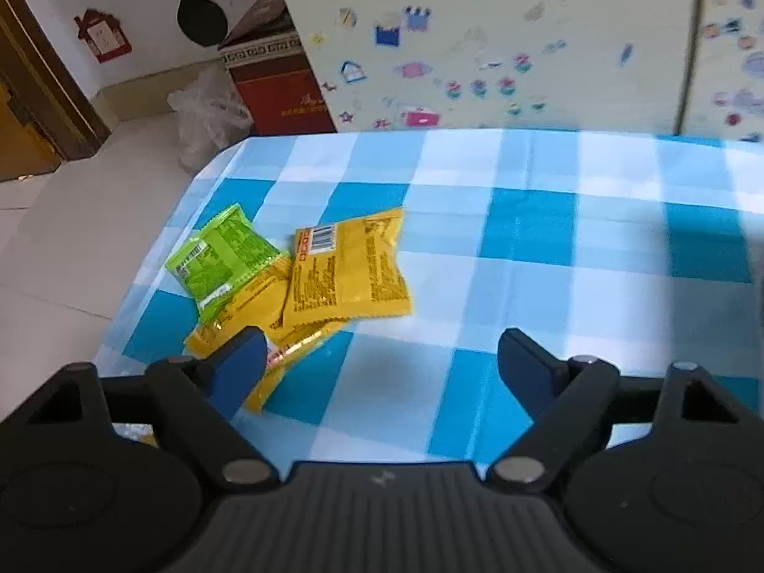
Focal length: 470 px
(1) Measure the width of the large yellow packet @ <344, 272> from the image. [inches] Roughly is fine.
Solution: Approx. 2in.
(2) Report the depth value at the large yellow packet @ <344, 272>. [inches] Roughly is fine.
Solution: Approx. 10in.
